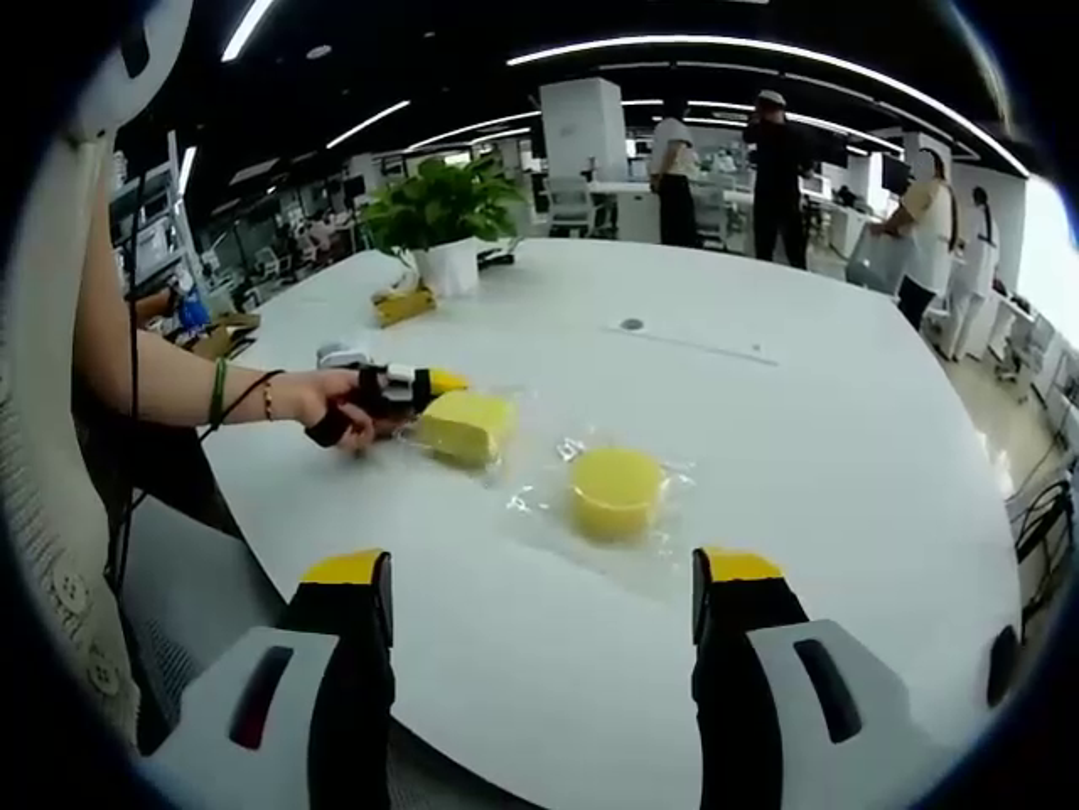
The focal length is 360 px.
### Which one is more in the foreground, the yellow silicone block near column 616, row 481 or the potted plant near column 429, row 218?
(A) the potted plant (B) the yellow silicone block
(B)

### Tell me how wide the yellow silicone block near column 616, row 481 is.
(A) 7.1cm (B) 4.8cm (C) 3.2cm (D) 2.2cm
(A)

